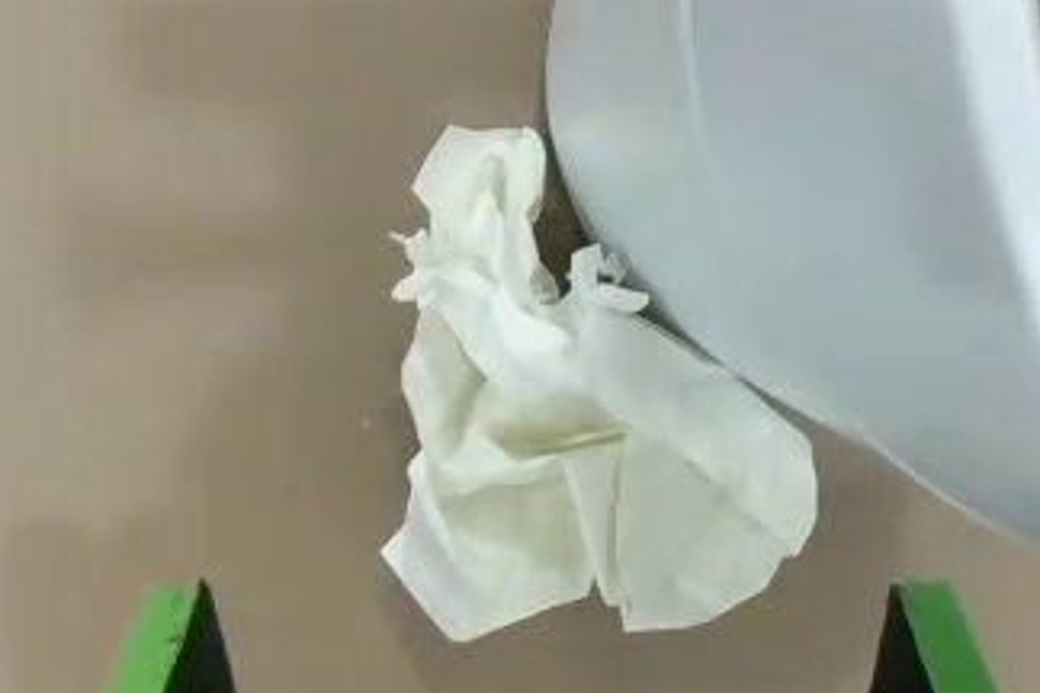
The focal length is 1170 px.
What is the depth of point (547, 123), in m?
0.179
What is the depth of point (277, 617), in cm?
17.8
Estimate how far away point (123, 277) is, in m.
0.166
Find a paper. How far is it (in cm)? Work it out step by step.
Location: (589, 457)
Edge pixels: (402, 284), (699, 620)
Apparent size = sqrt((699 - 402)**2 + (620 - 284)**2) = 448 px
Physical size ~ 6.4 cm
Depth = focal length * physical size / apparent size = 1170 * 6.4 / 448 = 16.7 cm
